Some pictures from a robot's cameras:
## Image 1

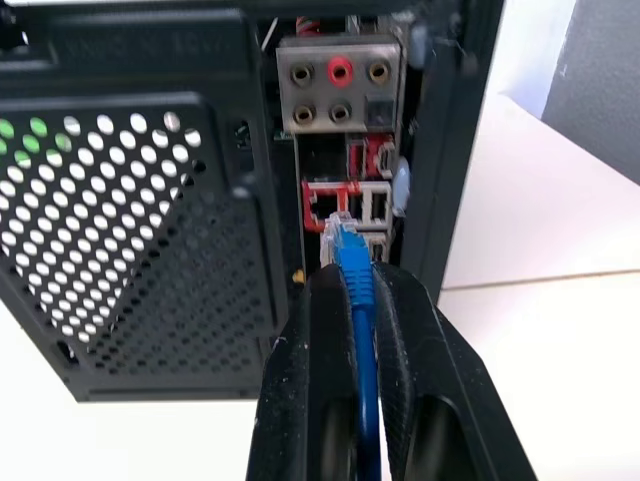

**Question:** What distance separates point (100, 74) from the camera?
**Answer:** 12.0cm

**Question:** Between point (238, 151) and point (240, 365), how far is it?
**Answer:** 12.3cm

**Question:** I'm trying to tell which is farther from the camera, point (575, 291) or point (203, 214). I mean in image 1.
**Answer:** point (575, 291)

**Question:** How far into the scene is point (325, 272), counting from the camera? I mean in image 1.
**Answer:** 8.4cm

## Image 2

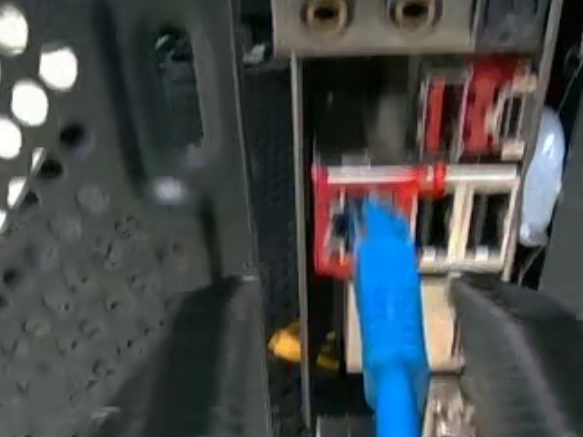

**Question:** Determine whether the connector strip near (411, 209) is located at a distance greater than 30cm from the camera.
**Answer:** no

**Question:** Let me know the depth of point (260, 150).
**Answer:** 11.7cm

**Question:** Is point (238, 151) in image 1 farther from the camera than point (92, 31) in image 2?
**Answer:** yes

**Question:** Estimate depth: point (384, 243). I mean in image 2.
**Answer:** 10.6cm

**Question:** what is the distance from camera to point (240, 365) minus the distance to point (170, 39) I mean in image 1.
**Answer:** 9.5cm

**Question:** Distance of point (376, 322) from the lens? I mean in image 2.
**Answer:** 9.7cm

